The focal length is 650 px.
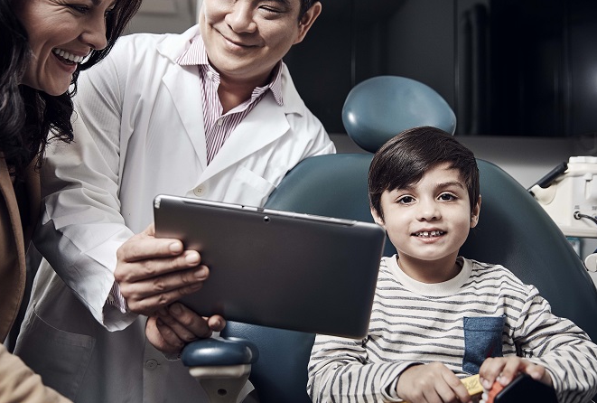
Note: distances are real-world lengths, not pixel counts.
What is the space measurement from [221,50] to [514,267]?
72 cm

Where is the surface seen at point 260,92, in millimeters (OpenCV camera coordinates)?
(-87, -249, 1466)

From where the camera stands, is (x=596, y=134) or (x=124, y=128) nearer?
(x=124, y=128)

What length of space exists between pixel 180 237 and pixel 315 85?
6.30ft

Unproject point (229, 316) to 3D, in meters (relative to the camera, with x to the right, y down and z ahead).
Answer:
(-0.11, 0.18, 1.00)

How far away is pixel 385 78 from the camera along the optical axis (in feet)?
4.53

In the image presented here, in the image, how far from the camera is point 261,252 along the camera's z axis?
88cm

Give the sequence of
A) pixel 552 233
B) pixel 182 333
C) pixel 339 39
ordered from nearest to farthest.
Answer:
1. pixel 182 333
2. pixel 552 233
3. pixel 339 39

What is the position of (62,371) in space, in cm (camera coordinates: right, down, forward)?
(-45, 32, 124)

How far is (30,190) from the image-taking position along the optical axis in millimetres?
1076

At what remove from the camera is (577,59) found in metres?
2.87

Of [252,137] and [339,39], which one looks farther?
[339,39]

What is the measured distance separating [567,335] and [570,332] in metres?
0.02

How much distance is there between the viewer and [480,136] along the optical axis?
10.0ft

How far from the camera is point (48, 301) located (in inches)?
49.8

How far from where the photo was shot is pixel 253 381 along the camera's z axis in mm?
1164

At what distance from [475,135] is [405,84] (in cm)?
168

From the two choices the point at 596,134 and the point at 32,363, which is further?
the point at 596,134

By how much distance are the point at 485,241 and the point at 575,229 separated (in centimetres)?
79

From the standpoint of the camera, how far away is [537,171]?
318cm

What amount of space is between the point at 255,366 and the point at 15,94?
1.99 feet

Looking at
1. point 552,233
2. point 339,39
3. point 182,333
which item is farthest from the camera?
point 339,39

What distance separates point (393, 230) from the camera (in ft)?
3.75
